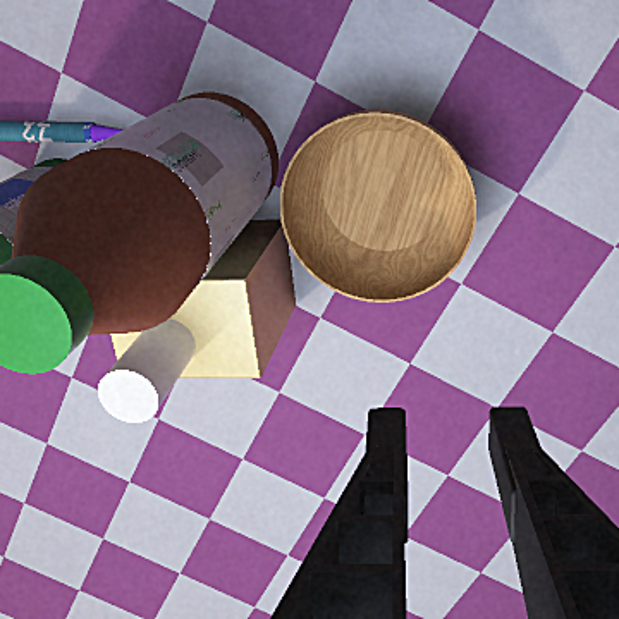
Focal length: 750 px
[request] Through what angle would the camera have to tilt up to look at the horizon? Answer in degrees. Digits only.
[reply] 62
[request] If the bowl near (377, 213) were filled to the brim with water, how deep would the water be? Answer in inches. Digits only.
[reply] 1.2
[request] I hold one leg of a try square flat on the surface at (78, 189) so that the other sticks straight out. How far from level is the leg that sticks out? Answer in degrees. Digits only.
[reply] 27
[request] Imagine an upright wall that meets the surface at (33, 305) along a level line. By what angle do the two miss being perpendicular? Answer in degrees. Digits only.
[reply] 0
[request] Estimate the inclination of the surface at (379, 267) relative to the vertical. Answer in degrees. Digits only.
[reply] 37
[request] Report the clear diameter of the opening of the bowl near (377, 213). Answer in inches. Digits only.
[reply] 3.3
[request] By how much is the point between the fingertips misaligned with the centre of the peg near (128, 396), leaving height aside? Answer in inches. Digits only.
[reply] 5.3
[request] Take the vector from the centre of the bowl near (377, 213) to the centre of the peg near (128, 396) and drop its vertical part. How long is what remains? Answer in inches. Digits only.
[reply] 3.8
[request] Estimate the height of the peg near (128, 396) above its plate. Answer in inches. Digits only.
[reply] 1.7
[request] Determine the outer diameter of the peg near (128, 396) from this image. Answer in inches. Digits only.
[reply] 0.9
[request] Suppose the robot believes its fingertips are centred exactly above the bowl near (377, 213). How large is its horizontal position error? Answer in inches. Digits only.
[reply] 1.5
